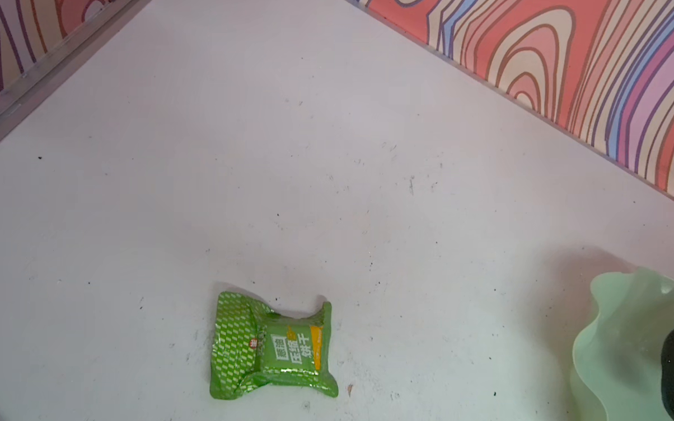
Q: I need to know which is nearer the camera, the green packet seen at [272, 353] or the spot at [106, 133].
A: The green packet seen at [272, 353].
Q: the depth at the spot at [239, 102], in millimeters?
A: About 370 millimeters.
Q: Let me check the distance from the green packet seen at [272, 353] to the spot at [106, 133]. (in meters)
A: About 0.213 meters.
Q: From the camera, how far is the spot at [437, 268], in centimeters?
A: About 35.2 centimeters.
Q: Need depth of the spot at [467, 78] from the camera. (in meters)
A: About 0.501 meters.
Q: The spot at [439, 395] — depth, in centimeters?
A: About 29.6 centimeters.
